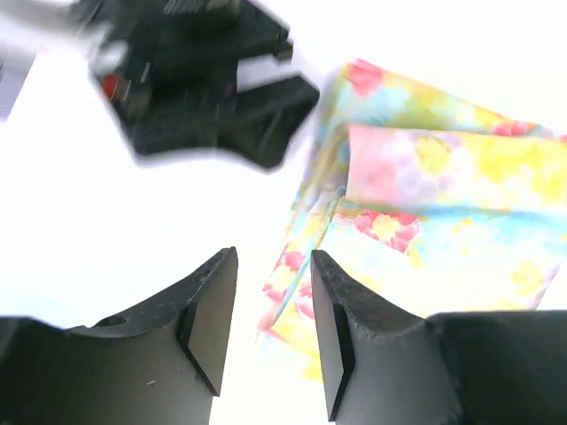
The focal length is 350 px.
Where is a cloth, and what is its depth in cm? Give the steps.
Position in the image: (439, 212)
Endpoints: (292, 205), (545, 290)
Apparent size = √((545 − 292)² + (290 − 205)²) = 267 px
Physical size ≈ 19.7 cm
Depth = focal length × physical size ÷ apparent size = 350 × 19.7 ÷ 267 = 25.8 cm
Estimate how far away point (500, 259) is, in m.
0.26
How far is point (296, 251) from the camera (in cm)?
28.3
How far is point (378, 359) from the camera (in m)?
0.05
